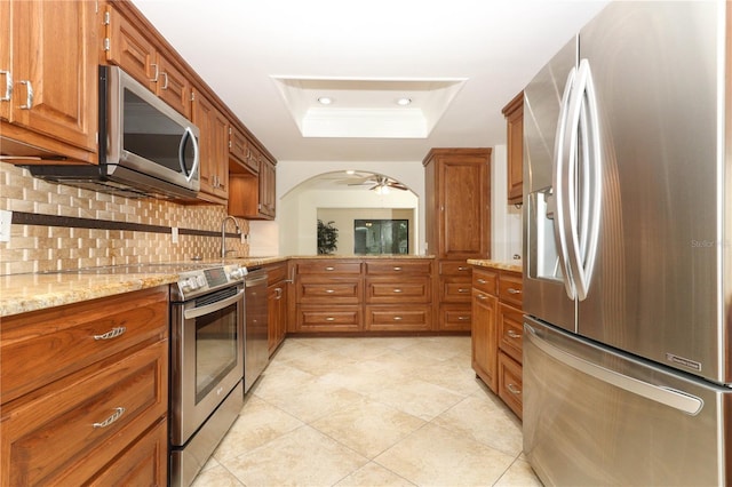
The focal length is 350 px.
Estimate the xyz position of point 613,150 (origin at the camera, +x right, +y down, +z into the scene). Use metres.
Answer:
(0.74, -0.28, 1.04)

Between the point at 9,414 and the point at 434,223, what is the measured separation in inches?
153

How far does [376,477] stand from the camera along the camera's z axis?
161cm

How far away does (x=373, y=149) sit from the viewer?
13.3 feet

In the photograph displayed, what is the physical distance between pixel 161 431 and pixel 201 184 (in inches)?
60.5

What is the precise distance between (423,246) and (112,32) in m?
3.89

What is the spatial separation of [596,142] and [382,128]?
270 cm

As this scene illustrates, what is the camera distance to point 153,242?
94.5 inches

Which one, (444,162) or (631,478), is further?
(444,162)

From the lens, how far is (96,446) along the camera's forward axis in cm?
104

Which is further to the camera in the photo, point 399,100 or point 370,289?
point 370,289

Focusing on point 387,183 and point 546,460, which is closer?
point 546,460

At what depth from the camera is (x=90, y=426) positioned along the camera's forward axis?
1.02 metres

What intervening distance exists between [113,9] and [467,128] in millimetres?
2781

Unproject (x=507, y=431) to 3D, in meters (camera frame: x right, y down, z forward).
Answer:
(0.81, 1.09, 2.01)

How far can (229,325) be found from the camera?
6.77 ft

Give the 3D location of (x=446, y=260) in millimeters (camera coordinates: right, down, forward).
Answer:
(956, 197, 4137)

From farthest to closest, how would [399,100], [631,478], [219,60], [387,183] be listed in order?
[387,183], [399,100], [219,60], [631,478]

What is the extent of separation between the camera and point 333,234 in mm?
7266

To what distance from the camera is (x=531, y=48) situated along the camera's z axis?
1.95 metres

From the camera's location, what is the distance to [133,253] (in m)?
2.17

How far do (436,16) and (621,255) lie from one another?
1.37m

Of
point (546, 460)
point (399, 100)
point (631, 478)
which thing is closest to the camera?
point (631, 478)
